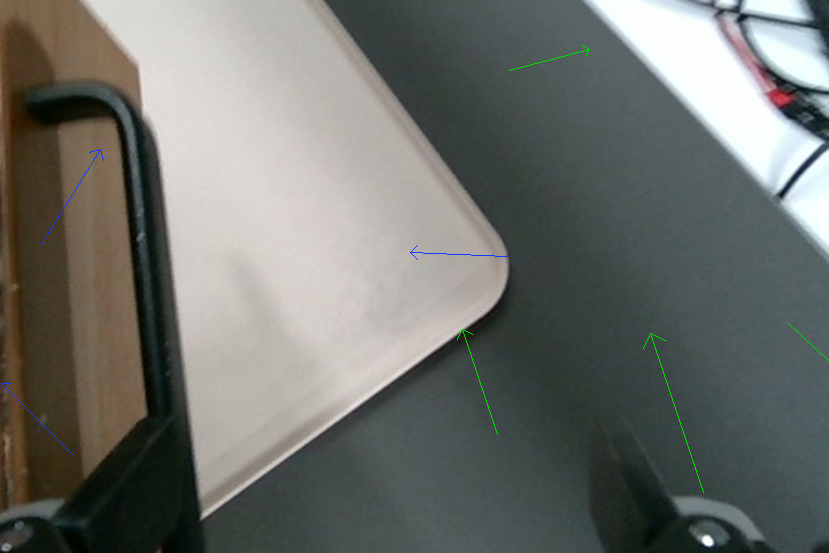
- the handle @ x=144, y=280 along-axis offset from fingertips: 12mm
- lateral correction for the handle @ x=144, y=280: left: 55mm
